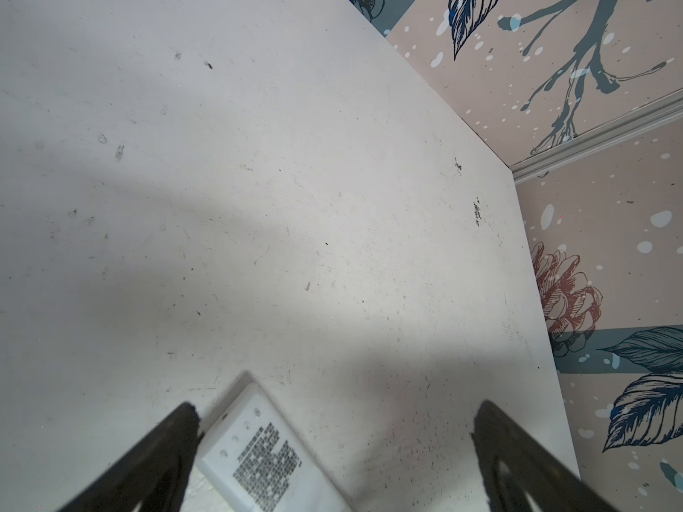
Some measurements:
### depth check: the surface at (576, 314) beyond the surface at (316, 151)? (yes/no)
yes

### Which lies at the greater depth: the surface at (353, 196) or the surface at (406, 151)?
the surface at (406, 151)

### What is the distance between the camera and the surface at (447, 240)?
44.8 centimetres

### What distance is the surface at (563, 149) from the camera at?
76.3 centimetres

